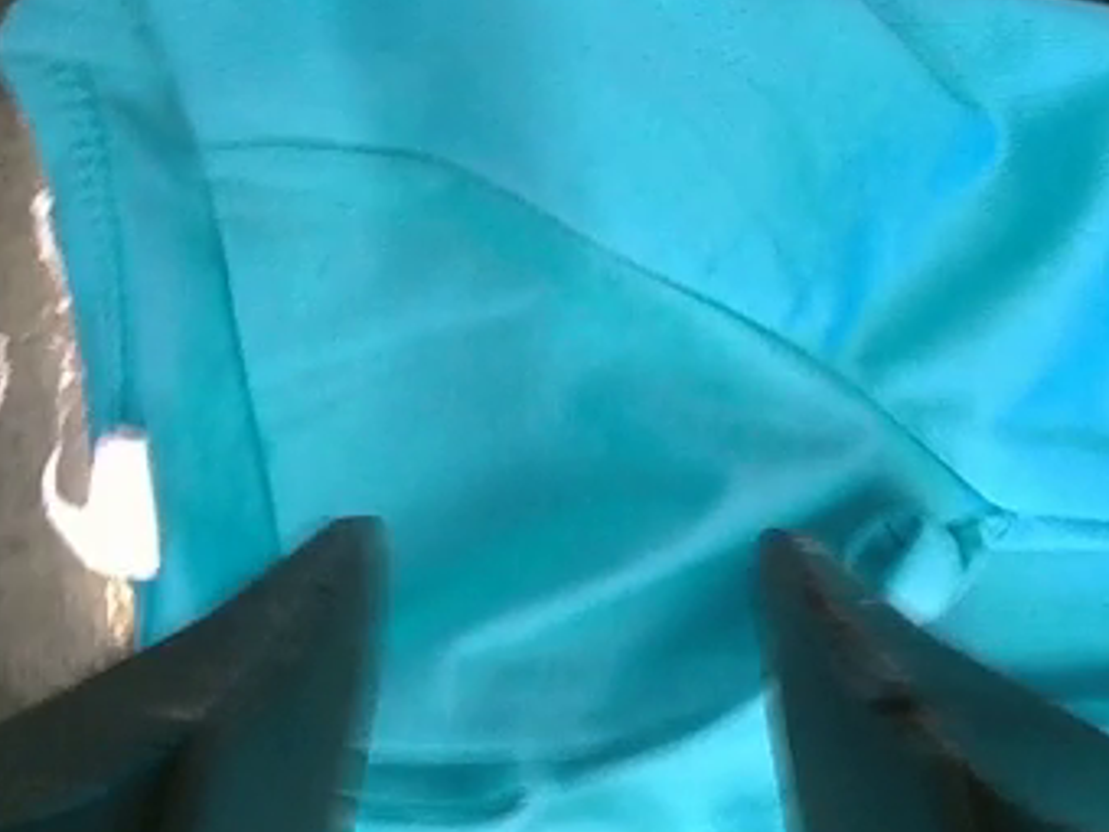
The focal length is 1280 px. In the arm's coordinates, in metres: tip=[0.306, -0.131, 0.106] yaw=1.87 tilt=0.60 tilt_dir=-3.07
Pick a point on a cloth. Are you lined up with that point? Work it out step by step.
Cloth: pixel (546, 223)
Spot straight below the gripper: (491, 351)
Offset right in the image ≈ 0.008 m
Offset up in the image ≈ 0.027 m
Image right, in the arm's axes = (cos(yaw), sin(yaw)) = (cos(1.87), sin(1.87)) = (-0.295, 0.956)
Image up, in the arm's axes = (-sin(yaw), cos(yaw)) = (-0.956, -0.295)
Move = offset right × image right + offset up × image up = 0.008 × (-0.295, 0.956) + 0.027 × (-0.956, -0.295) = (-0.028, 0.000) m
New position = tip + move = (0.306, -0.131) + (-0.028, 0.000) = (0.278, -0.131) m
Distance to move = √((-0.028)² + 0.000²) = 0.028 m
Lined up (within 0.02 m)? 0.028 ≥ 0.02, so no
